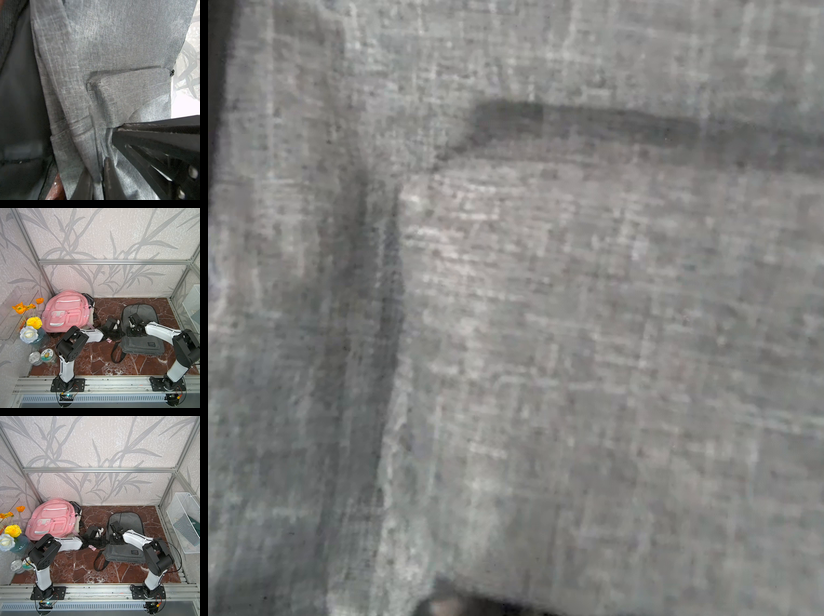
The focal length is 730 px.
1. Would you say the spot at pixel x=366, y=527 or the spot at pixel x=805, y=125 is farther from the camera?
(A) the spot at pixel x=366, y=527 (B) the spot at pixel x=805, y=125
(A)
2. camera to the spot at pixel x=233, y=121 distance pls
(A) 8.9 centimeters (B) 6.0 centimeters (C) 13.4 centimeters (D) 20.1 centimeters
(A)
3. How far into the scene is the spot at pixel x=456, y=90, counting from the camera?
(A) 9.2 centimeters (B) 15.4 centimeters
(A)
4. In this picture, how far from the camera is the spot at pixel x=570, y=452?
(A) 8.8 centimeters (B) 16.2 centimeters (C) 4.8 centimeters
(A)
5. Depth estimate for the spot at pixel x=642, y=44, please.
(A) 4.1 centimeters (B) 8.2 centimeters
(B)
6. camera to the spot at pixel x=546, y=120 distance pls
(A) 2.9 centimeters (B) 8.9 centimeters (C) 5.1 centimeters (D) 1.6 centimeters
(B)
